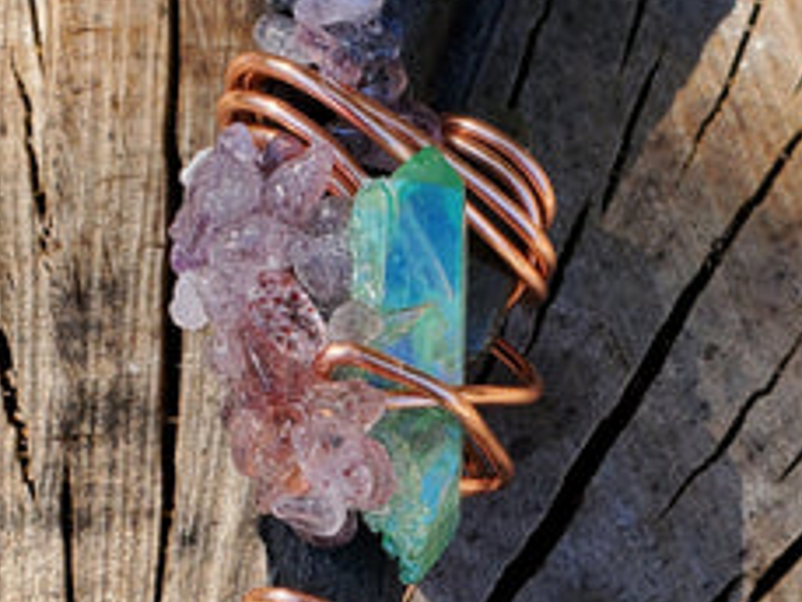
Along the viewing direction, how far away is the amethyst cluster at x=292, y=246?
Approximately 25.7 cm
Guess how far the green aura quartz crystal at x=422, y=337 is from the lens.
Approximately 25.5 cm
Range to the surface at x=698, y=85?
Approximately 28.2 cm
